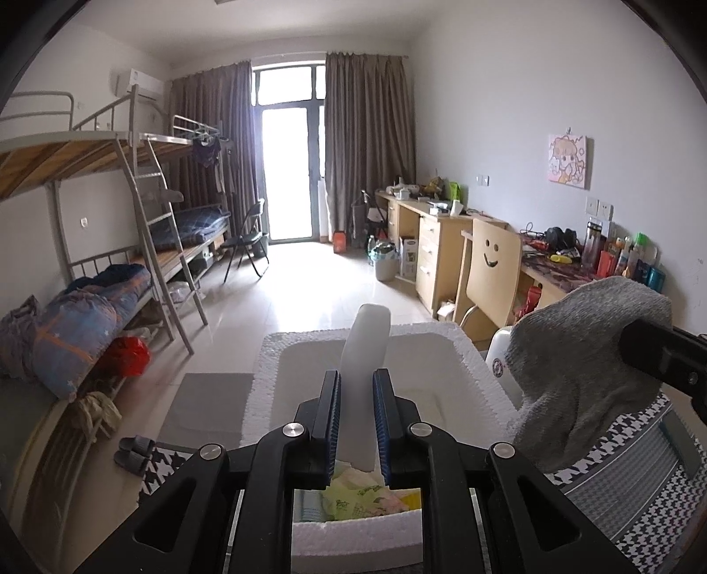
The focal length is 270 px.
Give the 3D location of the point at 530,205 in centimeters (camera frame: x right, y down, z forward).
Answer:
(111.6, -65.1, 137.9)

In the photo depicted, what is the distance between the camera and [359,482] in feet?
0.656

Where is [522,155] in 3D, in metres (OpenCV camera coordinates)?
(1.100, -1.003, 1.334)

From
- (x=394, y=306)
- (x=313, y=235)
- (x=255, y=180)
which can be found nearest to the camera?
(x=394, y=306)

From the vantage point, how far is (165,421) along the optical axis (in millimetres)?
301

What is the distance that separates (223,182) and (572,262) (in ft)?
10.963

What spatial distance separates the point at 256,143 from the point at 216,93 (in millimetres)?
978

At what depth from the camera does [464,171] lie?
2.103m

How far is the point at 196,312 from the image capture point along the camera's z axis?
6.608 feet

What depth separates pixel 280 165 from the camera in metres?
3.154

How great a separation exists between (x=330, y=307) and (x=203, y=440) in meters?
1.826

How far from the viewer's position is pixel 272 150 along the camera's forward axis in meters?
3.037

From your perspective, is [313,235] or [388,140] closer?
[388,140]

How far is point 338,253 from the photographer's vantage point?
10.557ft

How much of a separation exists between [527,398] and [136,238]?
347.2 centimetres

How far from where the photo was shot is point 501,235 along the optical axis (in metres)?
0.954

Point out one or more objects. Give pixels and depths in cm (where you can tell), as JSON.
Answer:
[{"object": "white foam box", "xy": [468, 353], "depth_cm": 20.2}, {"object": "houndstooth-covered tabletop", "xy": [640, 477]}]

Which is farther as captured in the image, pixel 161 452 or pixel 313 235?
pixel 313 235
